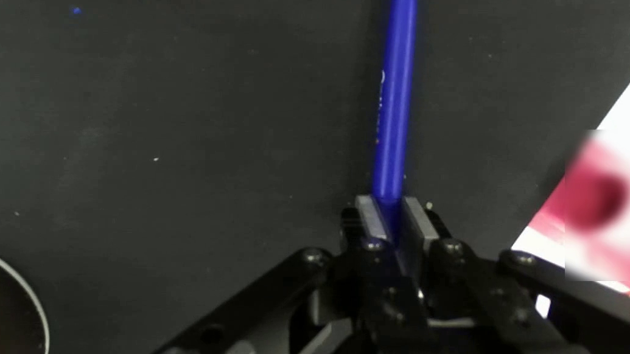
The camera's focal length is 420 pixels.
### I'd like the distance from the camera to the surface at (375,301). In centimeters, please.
9.2 cm

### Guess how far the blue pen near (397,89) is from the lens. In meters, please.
0.151 m

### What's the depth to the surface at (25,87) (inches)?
5.9 in

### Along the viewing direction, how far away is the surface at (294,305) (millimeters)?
102 mm

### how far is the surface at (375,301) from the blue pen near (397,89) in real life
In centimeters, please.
8.5 cm

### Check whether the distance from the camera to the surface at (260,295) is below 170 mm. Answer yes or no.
yes

